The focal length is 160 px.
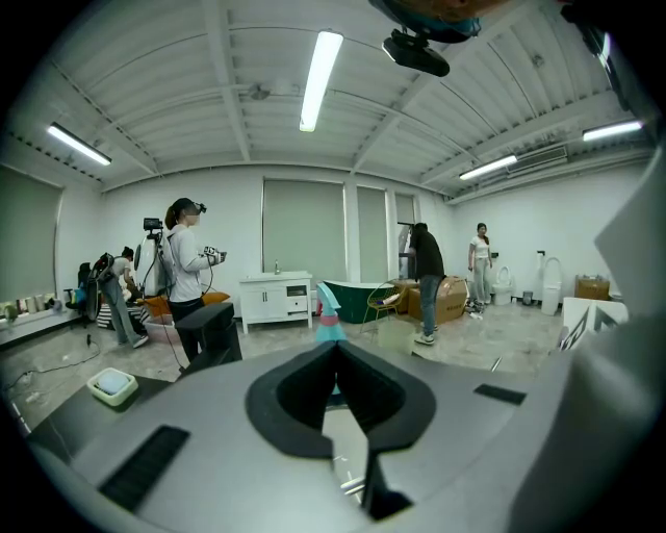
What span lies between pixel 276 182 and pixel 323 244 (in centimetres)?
137.1

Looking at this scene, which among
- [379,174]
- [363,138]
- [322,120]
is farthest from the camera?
[379,174]

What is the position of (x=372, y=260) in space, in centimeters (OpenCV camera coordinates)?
(75.4, -9.8, 299.3)

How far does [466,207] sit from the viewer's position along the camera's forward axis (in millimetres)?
3110

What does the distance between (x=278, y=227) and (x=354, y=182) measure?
1650 mm

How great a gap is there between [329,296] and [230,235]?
2.61 metres

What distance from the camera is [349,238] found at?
2.77 m

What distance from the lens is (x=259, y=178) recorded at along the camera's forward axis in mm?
2321

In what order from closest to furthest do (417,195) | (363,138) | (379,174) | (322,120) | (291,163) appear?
(322,120)
(363,138)
(291,163)
(379,174)
(417,195)

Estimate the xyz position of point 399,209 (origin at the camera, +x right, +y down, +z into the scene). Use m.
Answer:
(1.438, -1.226, 3.175)

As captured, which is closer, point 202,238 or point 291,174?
point 202,238

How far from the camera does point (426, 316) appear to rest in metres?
1.50

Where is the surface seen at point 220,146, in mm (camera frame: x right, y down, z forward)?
(-1723, -1827, 1736)

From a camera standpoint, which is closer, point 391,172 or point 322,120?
point 322,120

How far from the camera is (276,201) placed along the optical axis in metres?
2.48

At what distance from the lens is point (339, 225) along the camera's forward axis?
2807mm

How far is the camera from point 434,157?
2.18 meters

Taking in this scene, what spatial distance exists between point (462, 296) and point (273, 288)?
2.71 m

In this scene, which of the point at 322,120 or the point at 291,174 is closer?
the point at 322,120

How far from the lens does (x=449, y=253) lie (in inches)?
135.37

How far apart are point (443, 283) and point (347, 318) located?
157.5 centimetres

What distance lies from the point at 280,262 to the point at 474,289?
3875 millimetres

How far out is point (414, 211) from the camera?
3.27 m
